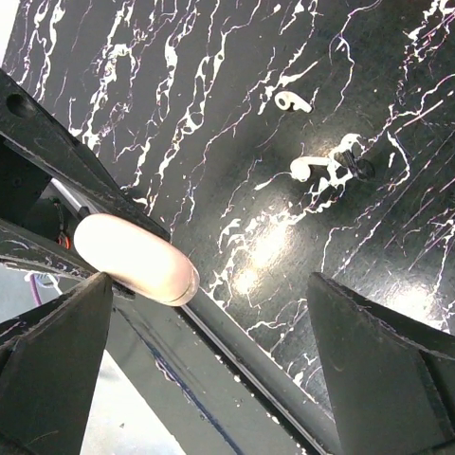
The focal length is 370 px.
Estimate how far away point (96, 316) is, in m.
0.126
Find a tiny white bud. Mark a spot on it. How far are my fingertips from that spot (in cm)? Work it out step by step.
Where the fingertips would meet: at (208, 280), depth ≈ 14.9 cm
Tiny white bud: at (293, 101), depth ≈ 31.6 cm
Forward = object depth - fingertip depth = 31.6 - 14.9 = 16.7 cm
Right of the fingertips ≈ 7.0 cm
Down from the fingertips ≈ -13.0 cm
Straight-line distance = sqrt(forward^2 + right^2 + down^2) = sqrt(16.7^2 + 7.0^2 + (-13.0)^2) = 22.3 cm
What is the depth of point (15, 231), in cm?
14.1
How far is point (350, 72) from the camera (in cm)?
29.2
